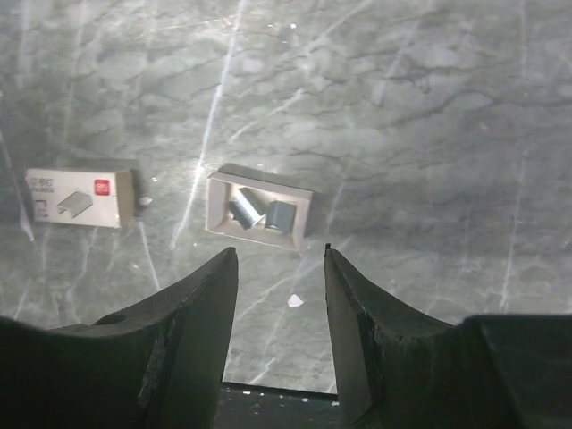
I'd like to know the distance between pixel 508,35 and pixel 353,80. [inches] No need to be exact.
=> Estimated: 3 inches.
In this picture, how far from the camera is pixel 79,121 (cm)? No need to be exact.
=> Roughly 19 centimetres.
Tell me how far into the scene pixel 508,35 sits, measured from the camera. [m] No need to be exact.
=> Its depth is about 0.15 metres.
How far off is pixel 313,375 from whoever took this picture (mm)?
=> I'd say 232 millimetres.
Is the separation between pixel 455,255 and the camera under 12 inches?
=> Yes.
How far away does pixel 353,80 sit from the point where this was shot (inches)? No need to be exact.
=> Estimated at 6 inches.
